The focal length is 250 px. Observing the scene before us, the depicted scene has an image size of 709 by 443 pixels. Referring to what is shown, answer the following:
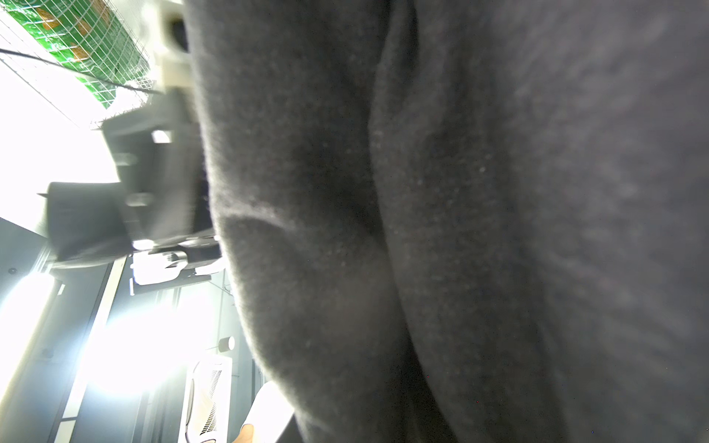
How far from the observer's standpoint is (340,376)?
0.068 metres

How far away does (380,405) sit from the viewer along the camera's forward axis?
0.068m

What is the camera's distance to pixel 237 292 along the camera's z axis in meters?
0.068

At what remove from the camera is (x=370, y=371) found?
6.9 cm

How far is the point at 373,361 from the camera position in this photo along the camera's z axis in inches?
2.73
